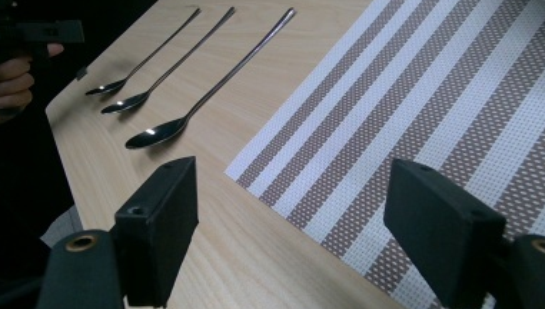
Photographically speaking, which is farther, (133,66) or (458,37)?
(133,66)

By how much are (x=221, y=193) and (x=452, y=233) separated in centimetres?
13.5

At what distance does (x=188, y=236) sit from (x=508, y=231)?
0.105 meters

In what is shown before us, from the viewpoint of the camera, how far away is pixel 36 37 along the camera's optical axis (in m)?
0.360

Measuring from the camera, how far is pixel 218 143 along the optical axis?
0.215m

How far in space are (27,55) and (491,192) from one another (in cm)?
48.1

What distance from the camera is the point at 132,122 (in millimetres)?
307

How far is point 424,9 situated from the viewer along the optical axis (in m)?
0.194

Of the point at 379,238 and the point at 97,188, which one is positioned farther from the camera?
the point at 97,188

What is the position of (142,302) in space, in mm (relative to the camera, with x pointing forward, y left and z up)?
(70, 30, -34)

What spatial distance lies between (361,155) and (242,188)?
6.8 cm

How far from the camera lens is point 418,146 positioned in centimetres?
14.1

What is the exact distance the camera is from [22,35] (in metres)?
0.354

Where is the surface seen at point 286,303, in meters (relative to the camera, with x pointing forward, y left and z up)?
(0.127, -0.006, -0.061)

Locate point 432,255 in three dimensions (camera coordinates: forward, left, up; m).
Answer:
(0.076, -0.038, -0.024)

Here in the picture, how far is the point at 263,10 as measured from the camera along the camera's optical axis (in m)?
0.312

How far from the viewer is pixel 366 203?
136mm

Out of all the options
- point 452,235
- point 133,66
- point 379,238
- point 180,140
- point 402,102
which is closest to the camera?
point 452,235

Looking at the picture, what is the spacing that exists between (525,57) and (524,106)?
29 millimetres

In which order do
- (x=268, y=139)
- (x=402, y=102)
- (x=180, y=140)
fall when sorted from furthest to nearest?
(x=180, y=140)
(x=268, y=139)
(x=402, y=102)

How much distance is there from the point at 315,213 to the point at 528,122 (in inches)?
3.62

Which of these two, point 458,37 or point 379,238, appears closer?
point 379,238

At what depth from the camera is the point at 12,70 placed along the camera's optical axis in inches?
13.68
